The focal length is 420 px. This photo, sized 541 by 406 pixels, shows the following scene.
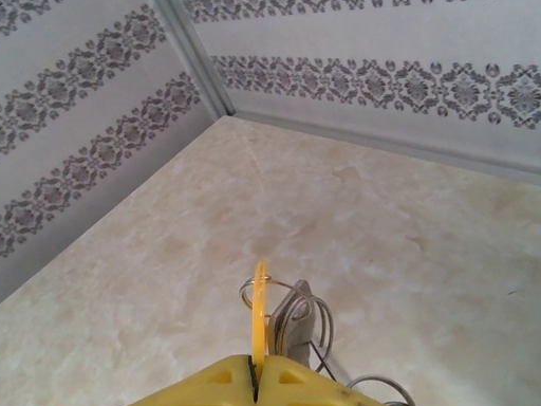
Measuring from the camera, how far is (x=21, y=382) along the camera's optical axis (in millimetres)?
500

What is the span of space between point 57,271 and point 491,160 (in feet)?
2.12

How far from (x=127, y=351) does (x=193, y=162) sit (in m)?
0.37

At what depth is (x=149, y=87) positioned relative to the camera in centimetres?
77.6

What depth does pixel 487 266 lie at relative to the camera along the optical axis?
37.7 centimetres

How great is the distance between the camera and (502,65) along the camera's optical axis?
1.342 ft

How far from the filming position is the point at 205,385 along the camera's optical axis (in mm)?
75

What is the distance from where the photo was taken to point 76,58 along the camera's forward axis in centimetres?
68.3

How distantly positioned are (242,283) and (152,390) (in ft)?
0.49

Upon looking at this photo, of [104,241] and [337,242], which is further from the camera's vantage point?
[104,241]

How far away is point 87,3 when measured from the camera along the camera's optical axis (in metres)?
0.67

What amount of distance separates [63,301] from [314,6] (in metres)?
0.53

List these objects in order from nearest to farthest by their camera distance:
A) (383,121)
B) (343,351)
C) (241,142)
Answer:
(343,351) < (383,121) < (241,142)

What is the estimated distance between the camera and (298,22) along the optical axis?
0.57 m

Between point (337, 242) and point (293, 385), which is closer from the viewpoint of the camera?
point (293, 385)

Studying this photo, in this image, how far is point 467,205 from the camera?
0.44m

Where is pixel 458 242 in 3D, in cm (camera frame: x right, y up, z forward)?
(18.2, -3.9, 40.8)

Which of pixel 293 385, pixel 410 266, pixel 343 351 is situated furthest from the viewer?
pixel 410 266

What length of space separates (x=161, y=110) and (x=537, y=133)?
2.028ft

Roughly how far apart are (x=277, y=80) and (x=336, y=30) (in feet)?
0.59

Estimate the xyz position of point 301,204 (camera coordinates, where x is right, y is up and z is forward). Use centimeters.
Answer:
(4.0, -0.3, 54.1)

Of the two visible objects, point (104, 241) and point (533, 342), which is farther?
point (104, 241)

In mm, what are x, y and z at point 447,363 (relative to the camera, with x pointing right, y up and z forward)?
(141, -128, 329)
